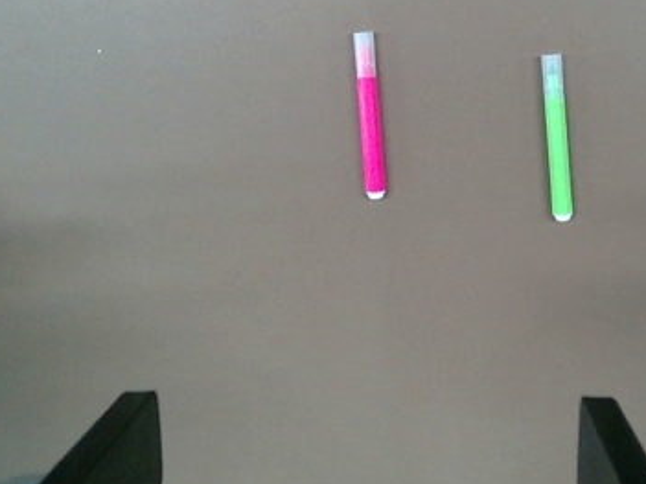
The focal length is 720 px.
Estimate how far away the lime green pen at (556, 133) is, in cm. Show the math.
Actual size ≈ 13.2 cm
Opposite edges: (551, 53), (563, 219)
Apparent size = √((563 − 551)² + (219 − 53)²) = 166 px
Depth = focal length × actual size / apparent size = 720 × 13.2 / 166 = 57.3 cm
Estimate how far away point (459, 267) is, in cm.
59.0
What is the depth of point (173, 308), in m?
0.610
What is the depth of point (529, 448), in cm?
61.2
